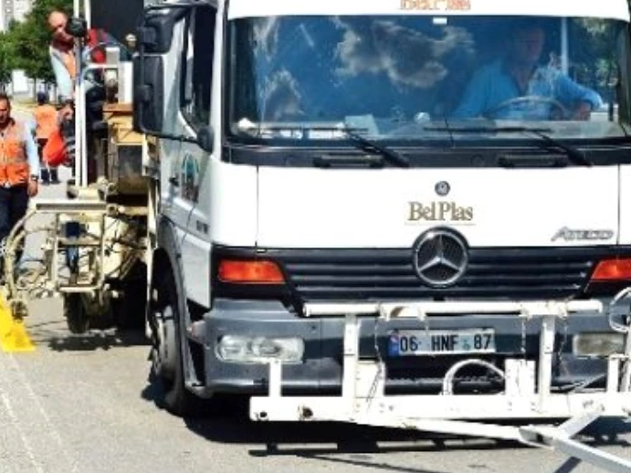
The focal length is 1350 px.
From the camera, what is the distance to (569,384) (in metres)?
6.44

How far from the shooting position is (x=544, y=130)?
6489 millimetres

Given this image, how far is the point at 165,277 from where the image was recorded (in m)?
7.43

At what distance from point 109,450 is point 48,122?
818 centimetres

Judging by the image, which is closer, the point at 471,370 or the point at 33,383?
the point at 471,370

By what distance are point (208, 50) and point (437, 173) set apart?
1286 mm

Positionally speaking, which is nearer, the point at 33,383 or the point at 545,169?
the point at 545,169

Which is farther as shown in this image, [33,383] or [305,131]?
[33,383]

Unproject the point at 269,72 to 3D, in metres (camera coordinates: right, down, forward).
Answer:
(-0.21, -0.76, 6.30)

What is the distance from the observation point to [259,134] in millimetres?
6224

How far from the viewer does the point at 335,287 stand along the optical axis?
6248 mm

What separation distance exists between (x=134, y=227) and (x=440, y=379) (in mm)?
3223

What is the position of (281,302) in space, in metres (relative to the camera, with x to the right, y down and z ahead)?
(-0.16, 0.31, 6.25)

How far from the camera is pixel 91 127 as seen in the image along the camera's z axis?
10262mm

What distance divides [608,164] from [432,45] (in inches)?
39.5

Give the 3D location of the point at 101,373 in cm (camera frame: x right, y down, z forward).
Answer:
(-135, 87, 852)

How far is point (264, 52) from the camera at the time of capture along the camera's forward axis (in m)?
6.31

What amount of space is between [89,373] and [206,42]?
9.24ft

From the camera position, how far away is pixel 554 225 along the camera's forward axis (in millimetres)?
6418

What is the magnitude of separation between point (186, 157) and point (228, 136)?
2.58ft

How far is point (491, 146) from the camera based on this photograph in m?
6.33
